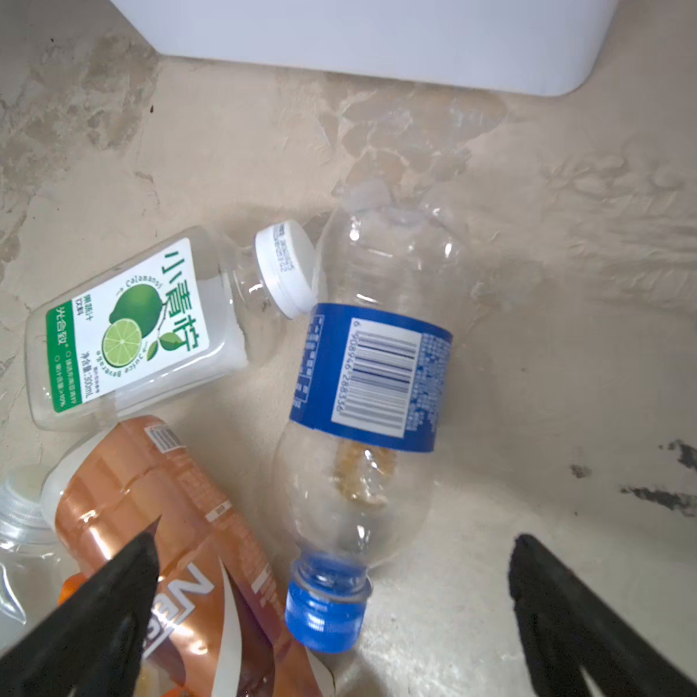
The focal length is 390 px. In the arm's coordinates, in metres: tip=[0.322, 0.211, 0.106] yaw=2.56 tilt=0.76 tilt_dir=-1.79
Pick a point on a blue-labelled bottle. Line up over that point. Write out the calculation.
Blue-labelled bottle: at (351, 482)
Spot straight below the gripper: (371, 531)
Offset right in the image: about -0.005 m
Offset up in the image: about 0.016 m
Image right, in the arm's axes = (cos(yaw), sin(yaw)) = (cos(2.56), sin(2.56)) = (-0.836, 0.549)
Image up, in the arm's axes = (-sin(yaw), cos(yaw)) = (-0.549, -0.836)
Move = offset right * image right + offset up * image up = -0.005 * (-0.836, 0.549) + 0.016 * (-0.549, -0.836) = (-0.005, -0.016) m
New position = tip + move = (0.322, 0.211) + (-0.005, -0.016) = (0.317, 0.195) m
Distance to move = sqrt((-0.005)^2 + (-0.016)^2) = 0.017 m
Already lined up (within 0.02 m)? 0.017 < 0.02, so yes
